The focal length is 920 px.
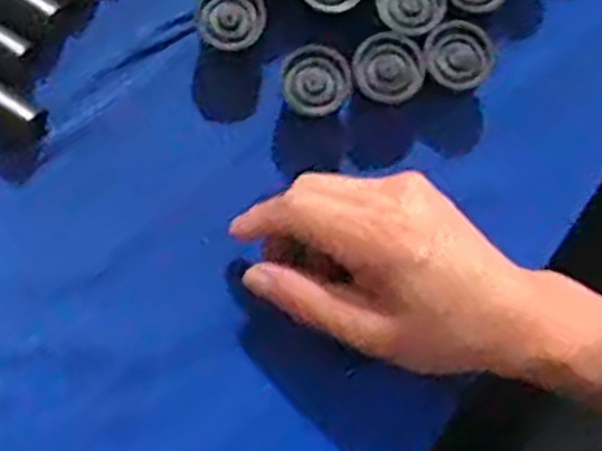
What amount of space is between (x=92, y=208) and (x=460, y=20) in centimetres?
20.7

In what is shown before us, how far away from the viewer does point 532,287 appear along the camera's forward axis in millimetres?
425

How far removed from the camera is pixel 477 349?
15.86 inches

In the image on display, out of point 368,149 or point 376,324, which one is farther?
point 368,149

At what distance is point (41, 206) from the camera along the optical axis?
465 mm

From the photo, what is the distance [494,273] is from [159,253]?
16.9 centimetres

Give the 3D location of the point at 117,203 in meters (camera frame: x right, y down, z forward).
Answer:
(-0.093, -0.012, 0.469)

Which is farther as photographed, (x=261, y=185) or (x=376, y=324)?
(x=261, y=185)

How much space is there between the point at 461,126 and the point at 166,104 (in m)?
0.149

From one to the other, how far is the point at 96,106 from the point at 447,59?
17.6 centimetres

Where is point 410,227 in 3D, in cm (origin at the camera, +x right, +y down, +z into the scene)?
(4.6, 0.0, 39.4)

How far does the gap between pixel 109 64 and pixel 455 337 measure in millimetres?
213

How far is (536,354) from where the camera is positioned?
0.406 metres

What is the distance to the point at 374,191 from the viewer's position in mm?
407

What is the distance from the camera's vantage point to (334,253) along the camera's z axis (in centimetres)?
39.5

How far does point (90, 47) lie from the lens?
453 mm

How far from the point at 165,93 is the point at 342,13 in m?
0.098

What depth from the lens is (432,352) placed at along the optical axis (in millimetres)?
405

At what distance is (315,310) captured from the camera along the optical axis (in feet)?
1.349

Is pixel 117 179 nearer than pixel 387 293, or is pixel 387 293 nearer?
pixel 387 293

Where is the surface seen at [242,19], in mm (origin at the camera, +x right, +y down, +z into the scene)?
(-29, -101, 442)
